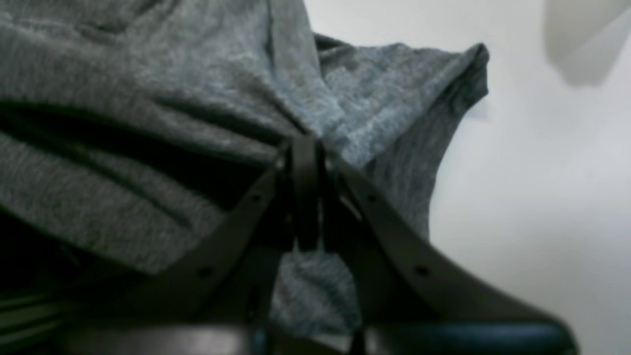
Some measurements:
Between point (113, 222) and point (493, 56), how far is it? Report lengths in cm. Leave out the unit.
28.6
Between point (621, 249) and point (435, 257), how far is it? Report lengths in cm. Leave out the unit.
23.2
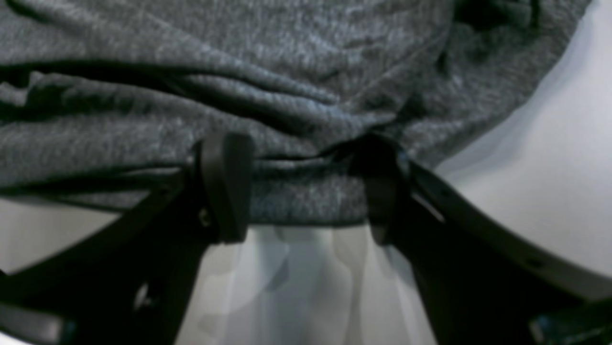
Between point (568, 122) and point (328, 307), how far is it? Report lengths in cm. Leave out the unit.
14.6
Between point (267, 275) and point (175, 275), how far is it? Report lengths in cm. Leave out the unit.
5.9
